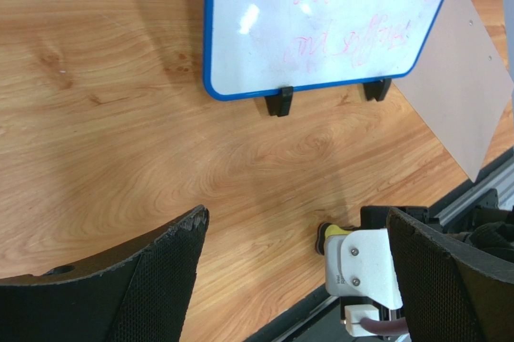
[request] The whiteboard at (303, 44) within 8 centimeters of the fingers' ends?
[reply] No
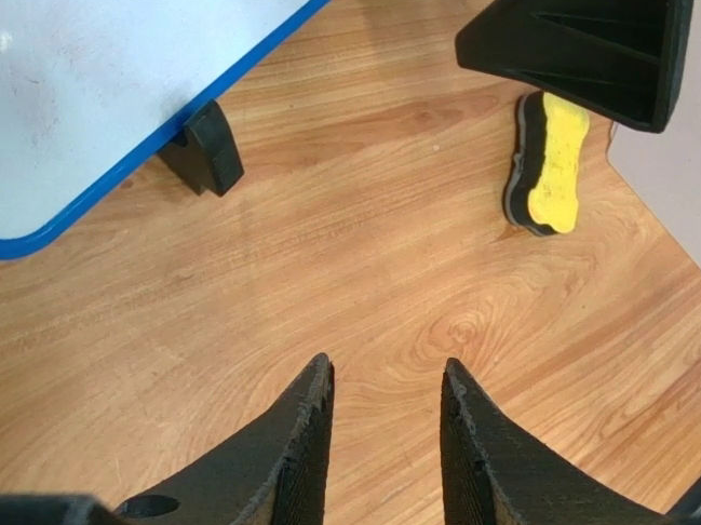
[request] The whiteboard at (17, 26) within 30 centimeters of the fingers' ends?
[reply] Yes
